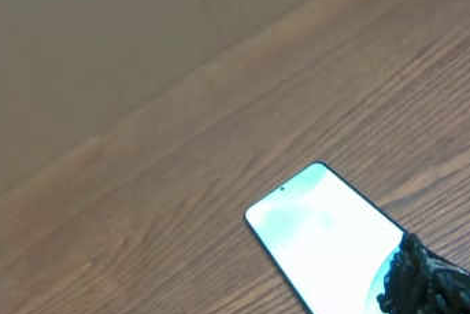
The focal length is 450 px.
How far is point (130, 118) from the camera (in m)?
0.619
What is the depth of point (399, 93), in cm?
37.6
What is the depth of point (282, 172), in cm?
37.3
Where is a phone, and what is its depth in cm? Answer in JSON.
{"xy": [328, 236], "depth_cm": 28.8}
